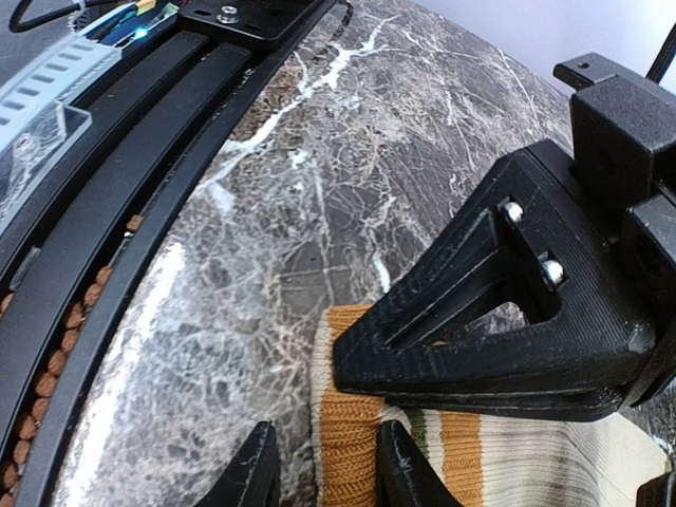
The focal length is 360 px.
**Question:** Can you see whether pixel 559,488 or pixel 342,156 is farther from the camera?
**Answer:** pixel 342,156

**Question:** What is the distance between the camera and pixel 265,163?
**Answer:** 14.9 centimetres

**Question:** Depth-wise, which is further back, pixel 187,208 or pixel 202,362?
**Answer:** pixel 187,208

**Question:** Which one's further back, pixel 287,433 or pixel 307,216?
**Answer:** pixel 307,216

**Question:** Estimate the distance that separates pixel 342,156 and pixel 287,433.
**Answer:** 12.1 centimetres

